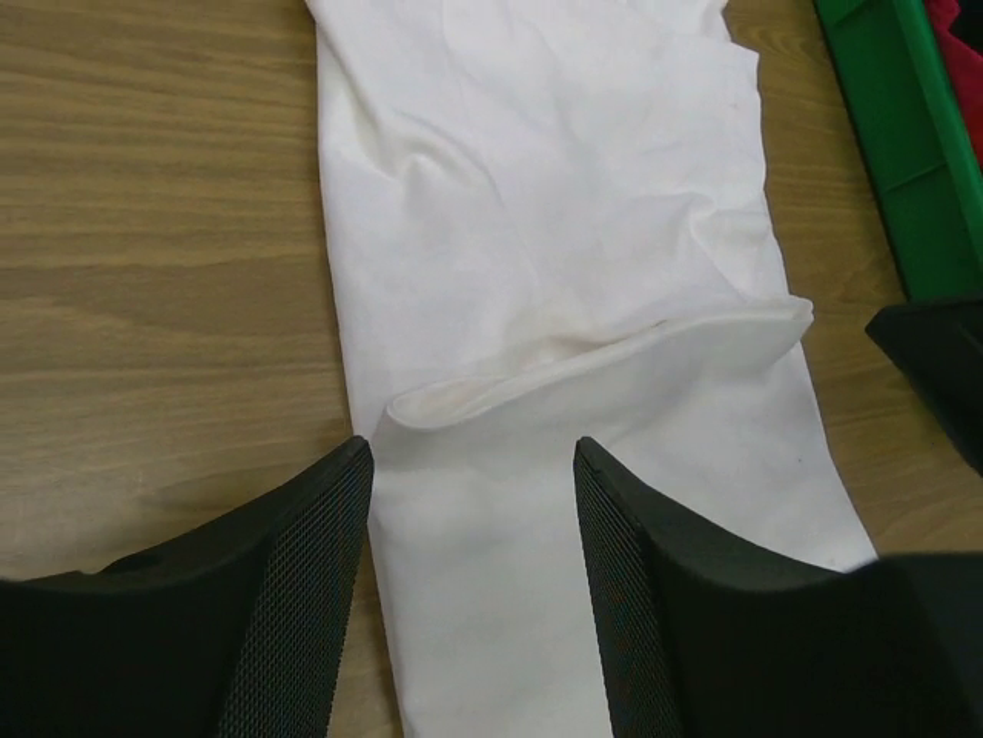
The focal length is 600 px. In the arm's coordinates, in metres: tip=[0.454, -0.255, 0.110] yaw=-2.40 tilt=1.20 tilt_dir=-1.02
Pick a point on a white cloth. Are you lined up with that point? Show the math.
White cloth: at (558, 269)
Where the gripper would land if it went straight down: (386, 481)
Offset right in the picture ≈ 0.074 m
Offset up in the picture ≈ 0.096 m
Picture right, in the arm's axes = (cos(yaw), sin(yaw)) = (cos(-2.40), sin(-2.40)) = (-0.737, -0.675)
Picture up, in the arm's axes = (-sin(yaw), cos(yaw)) = (0.675, -0.737)
Move = offset right · picture right + offset up · picture up = 0.074 · (-0.737, -0.675) + 0.096 · (0.675, -0.737) = (0.010, -0.121) m
Goal = tip + move = (0.454, -0.255) + (0.010, -0.121) = (0.464, -0.376) m
Length of the move = √(0.010² + (-0.121)²) = 0.121 m
Lined up (within 0.02 m)? 0.121 ≥ 0.02, so no
